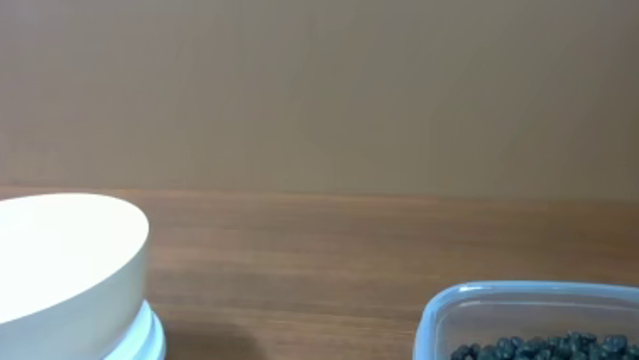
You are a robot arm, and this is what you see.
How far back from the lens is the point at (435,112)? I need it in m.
0.591
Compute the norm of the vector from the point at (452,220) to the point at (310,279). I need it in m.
0.176
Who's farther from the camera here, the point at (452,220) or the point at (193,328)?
point at (452,220)
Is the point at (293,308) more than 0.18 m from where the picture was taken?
Yep.
